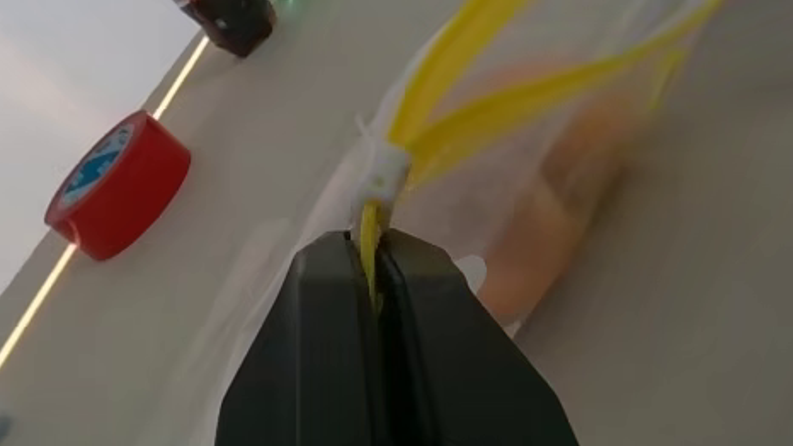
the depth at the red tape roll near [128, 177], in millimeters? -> 470 millimeters.
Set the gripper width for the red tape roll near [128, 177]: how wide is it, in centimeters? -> 10.2 centimeters.
